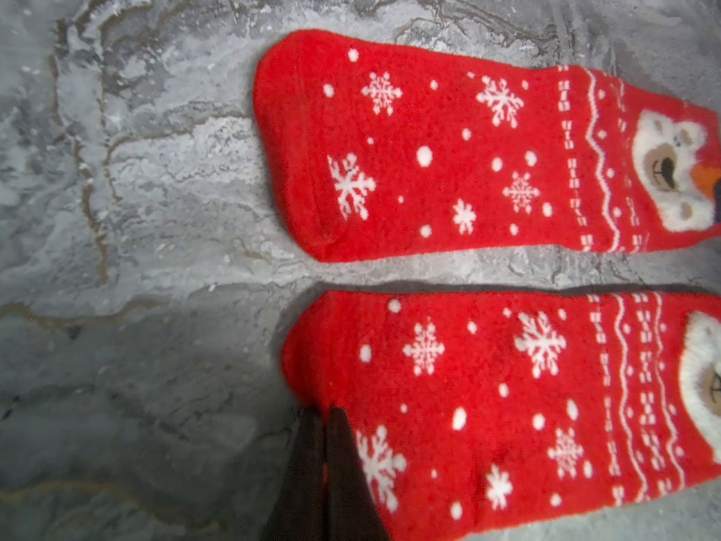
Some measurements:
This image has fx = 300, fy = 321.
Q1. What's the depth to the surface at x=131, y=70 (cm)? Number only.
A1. 9.0

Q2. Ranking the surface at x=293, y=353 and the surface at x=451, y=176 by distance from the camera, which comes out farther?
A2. surface at x=451, y=176

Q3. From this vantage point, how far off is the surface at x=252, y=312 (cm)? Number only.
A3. 9.7

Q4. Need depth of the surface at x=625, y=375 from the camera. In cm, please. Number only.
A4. 14.7

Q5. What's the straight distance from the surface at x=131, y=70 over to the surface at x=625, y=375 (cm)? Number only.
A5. 22.4

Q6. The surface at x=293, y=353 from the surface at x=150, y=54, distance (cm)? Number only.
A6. 10.6

